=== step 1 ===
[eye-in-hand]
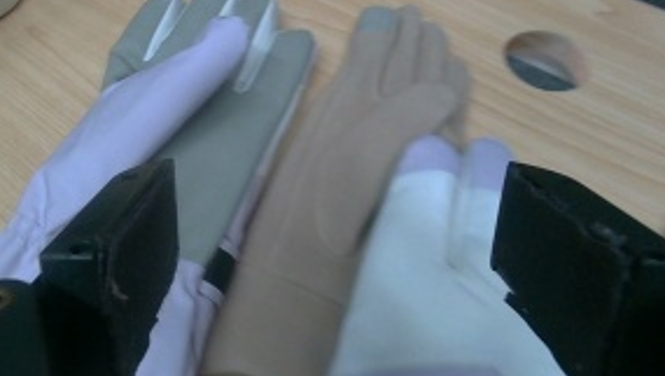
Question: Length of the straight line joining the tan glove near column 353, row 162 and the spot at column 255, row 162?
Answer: approximately 1.8 inches

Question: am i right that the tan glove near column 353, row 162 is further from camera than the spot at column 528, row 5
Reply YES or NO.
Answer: NO

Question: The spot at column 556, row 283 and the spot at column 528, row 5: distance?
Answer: approximately 11.8 inches

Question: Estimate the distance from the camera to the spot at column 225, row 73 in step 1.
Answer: approximately 9.4 inches

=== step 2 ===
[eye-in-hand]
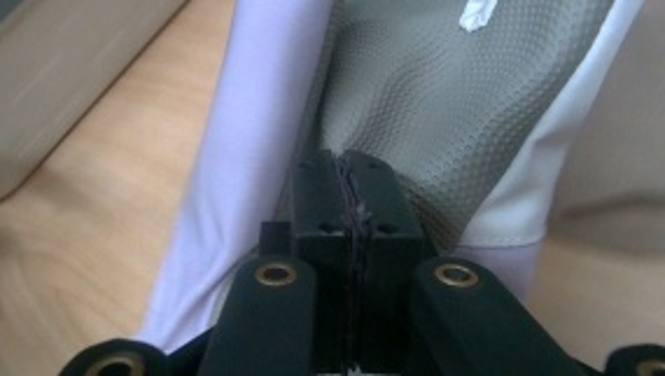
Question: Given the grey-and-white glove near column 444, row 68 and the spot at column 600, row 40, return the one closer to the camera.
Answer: the spot at column 600, row 40

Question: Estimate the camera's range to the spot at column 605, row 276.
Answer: approximately 6.7 inches

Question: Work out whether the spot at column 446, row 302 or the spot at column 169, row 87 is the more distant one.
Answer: the spot at column 169, row 87

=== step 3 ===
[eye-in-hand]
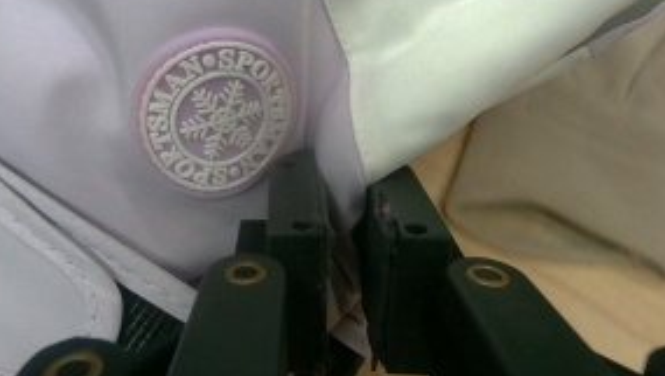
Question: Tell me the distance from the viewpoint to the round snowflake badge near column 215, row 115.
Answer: approximately 3.4 inches

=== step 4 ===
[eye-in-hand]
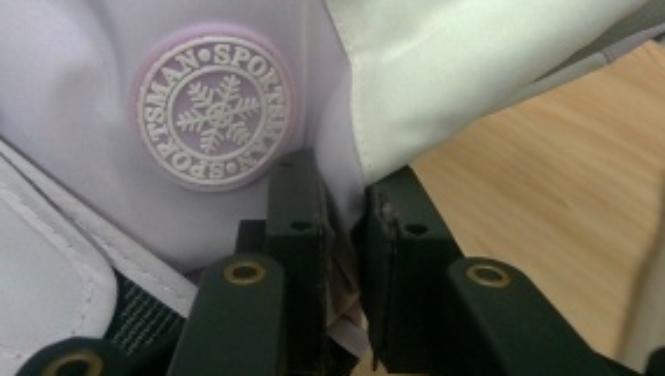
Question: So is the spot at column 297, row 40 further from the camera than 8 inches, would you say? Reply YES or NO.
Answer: NO

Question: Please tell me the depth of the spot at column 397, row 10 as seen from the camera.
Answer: approximately 3.6 inches

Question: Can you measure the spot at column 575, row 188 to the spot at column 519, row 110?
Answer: approximately 2.5 inches

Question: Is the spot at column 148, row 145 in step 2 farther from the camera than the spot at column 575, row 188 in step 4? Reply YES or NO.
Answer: NO

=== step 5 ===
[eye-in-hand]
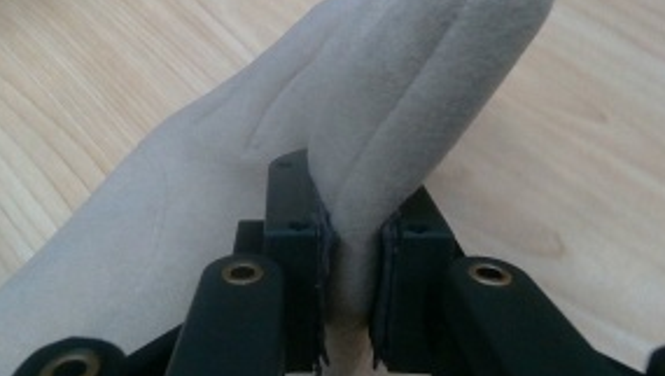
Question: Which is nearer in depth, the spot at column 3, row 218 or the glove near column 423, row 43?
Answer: the glove near column 423, row 43

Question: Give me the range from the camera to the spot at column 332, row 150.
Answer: approximately 3.5 inches

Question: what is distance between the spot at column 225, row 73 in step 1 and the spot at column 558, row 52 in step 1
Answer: approximately 8.4 inches

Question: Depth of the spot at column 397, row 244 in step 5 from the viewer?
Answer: approximately 3.2 inches

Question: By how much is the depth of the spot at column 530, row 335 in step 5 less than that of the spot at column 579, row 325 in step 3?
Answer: 4.6 inches

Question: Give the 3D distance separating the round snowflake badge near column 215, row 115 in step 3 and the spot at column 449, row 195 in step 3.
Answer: approximately 5.2 inches

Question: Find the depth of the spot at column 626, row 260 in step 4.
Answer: approximately 11.5 inches

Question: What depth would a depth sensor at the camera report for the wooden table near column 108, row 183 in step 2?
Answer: approximately 10.2 inches

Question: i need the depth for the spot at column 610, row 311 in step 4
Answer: approximately 10.8 inches

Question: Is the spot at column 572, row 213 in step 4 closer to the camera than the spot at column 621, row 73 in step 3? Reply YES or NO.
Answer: NO

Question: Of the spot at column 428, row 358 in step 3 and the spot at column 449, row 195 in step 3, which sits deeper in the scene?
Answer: the spot at column 449, row 195 in step 3

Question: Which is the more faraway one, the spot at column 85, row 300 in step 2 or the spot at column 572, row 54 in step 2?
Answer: the spot at column 85, row 300 in step 2

